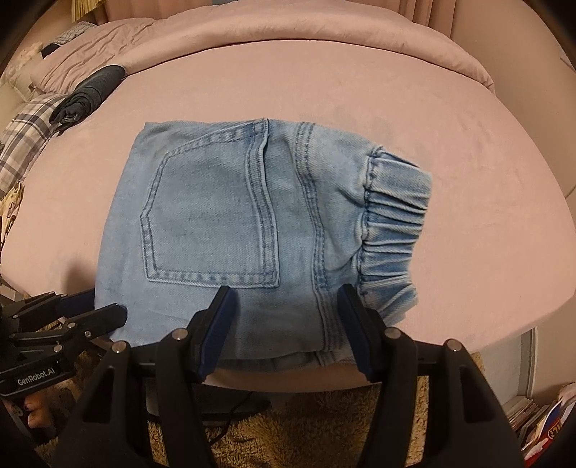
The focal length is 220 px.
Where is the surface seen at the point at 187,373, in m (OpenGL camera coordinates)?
(-0.034, -0.045, -0.057)

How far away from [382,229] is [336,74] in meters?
0.307

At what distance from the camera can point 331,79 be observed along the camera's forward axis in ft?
0.859

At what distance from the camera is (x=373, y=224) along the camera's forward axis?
0.310ft

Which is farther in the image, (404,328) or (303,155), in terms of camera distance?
(404,328)

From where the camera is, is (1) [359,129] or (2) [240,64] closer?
(1) [359,129]

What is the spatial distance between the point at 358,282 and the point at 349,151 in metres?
0.063

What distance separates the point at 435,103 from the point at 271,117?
0.263m

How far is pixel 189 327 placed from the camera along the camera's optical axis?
0.258 ft

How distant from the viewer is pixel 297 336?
0.107m

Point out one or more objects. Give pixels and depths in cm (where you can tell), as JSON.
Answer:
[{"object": "plaid pillow", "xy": [21, 140]}, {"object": "pink bed", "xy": [324, 83], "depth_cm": 25.5}, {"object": "gathered elastic waistband", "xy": [392, 215], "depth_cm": 9.2}, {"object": "back pocket", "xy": [212, 212], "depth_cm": 12.3}, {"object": "rolled dark garment", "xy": [90, 94]}, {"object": "shaggy brown rug", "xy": [288, 432]}]

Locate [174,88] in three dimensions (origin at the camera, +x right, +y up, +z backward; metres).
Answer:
(-0.204, 0.262, -0.288)

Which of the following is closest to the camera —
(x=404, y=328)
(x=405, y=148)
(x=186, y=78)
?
(x=404, y=328)

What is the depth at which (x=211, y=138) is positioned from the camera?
4.97 inches

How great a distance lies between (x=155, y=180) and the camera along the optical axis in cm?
14.1

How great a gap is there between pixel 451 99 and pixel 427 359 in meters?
0.427

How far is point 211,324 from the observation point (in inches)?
3.19

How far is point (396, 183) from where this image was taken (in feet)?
0.294
